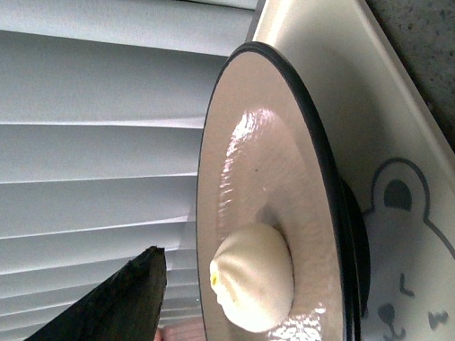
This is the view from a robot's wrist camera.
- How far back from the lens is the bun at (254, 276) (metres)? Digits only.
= 0.180
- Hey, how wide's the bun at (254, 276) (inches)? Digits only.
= 1.8
